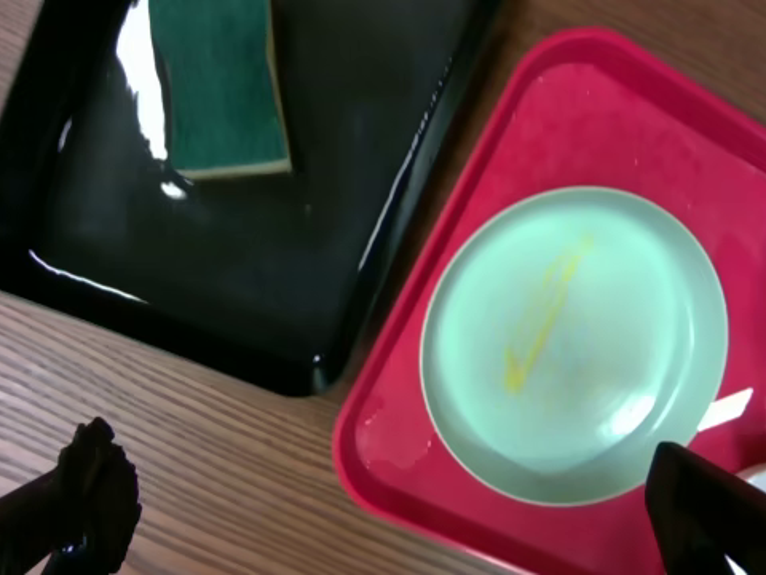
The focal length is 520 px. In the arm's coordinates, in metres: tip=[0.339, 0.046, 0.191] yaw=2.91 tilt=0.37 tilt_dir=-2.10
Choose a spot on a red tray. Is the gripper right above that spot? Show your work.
Red tray: pixel (604, 120)
Going straight down, the gripper lands at: (349, 312)
Gap right in the picture ≈ 0.146 m
Gap up in the picture ≈ 0.110 m
Picture right, in the arm's axes = (cos(yaw), sin(yaw)) = (cos(2.91), sin(2.91)) = (-0.973, 0.230)
Picture up, in the arm's axes = (-sin(yaw), cos(yaw)) = (-0.230, -0.973)
Move = gap right × picture right + gap up × picture up = 0.146 × (-0.973, 0.230) + 0.110 × (-0.230, -0.973) = (-0.167, -0.073) m
Goal = tip + move = (0.339, 0.046) + (-0.167, -0.073) = (0.172, -0.027) m
Length of the move = √((-0.167)² + (-0.073)²) = 0.182 m
Lined up (within 0.02 m)? 0.182 ≥ 0.02, so no
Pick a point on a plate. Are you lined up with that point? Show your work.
Plate: pixel (575, 333)
Going straight down, the gripper lands at: (349, 312)
Gap right in the picture ≈ 0.135 m
Gap up in the picture ≈ -0.014 m
Picture right, in the arm's axes = (cos(yaw), sin(yaw)) = (cos(2.91), sin(2.91)) = (-0.973, 0.230)
Picture up, in the arm's axes = (-sin(yaw), cos(yaw)) = (-0.230, -0.973)
Move = gap right × picture right + gap up × picture up = 0.135 × (-0.973, 0.230) + (-0.014) × (-0.230, -0.973) = (-0.128, 0.045) m
Goal = tip + move = (0.339, 0.046) + (-0.128, 0.045) = (0.211, 0.091) m
Length of the move = √((-0.128)² + 0.045²) = 0.136 m
Lined up (within 0.02 m)? 0.136 ≥ 0.02, so no
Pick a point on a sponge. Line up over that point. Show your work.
Sponge: pixel (209, 32)
Going straight down, the gripper lands at: (349, 312)
Gap right in the picture ≈ -0.067 m
Gap up in the picture ≈ 0.136 m
Picture right, in the arm's axes = (cos(yaw), sin(yaw)) = (cos(2.91), sin(2.91)) = (-0.973, 0.230)
Picture up, in the arm's axes = (-sin(yaw), cos(yaw)) = (-0.230, -0.973)
Move = gap right × picture right + gap up × picture up = -0.067 × (-0.973, 0.230) + 0.136 × (-0.230, -0.973) = (0.034, -0.148) m
Goal = tip + move = (0.339, 0.046) + (0.034, -0.148) = (0.373, -0.102) m
Length of the move = √(0.034² + (-0.148)²) = 0.152 m
Lined up to begin with (within 0.02 m)? 0.152 ≥ 0.02, so no
